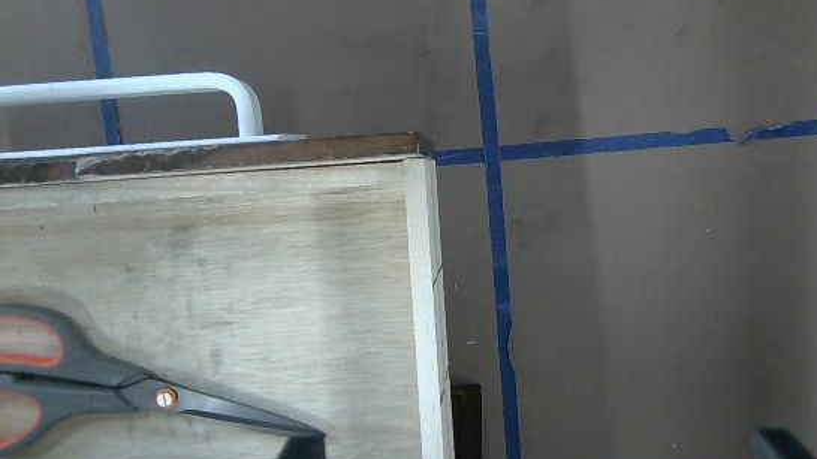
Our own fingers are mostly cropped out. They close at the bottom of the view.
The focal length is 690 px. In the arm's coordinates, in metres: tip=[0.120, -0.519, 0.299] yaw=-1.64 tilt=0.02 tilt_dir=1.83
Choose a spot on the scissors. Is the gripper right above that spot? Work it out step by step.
Scissors: pixel (57, 377)
Going straight down, the gripper lands at: (511, 233)
Error right in the picture ≈ -0.229 m
Error up in the picture ≈ -0.049 m
Picture right, in the arm's axes = (cos(yaw), sin(yaw)) = (cos(-1.64), sin(-1.64)) = (-0.069, -0.998)
Picture up, in the arm's axes = (-sin(yaw), cos(yaw)) = (0.998, -0.069)
Move = error right × picture right + error up × picture up = -0.229 × (-0.069, -0.998) + (-0.049) × (0.998, -0.069) = (-0.033, 0.232) m
Goal = tip + move = (0.120, -0.519) + (-0.033, 0.232) = (0.087, -0.287) m
Distance to move = √((-0.033)² + 0.232²) = 0.234 m
Lined up (within 0.02 m)? 0.234 ≥ 0.02, so no
